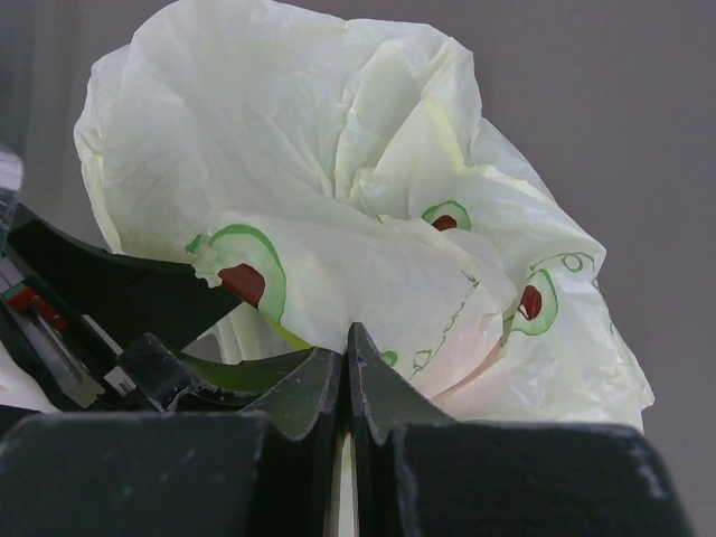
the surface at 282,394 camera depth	3 in.
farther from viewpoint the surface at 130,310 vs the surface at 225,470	The surface at 130,310.
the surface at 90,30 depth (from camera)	13 in.
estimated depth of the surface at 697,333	13 in.
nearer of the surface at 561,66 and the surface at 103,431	The surface at 103,431.
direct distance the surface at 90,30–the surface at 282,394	15 in.
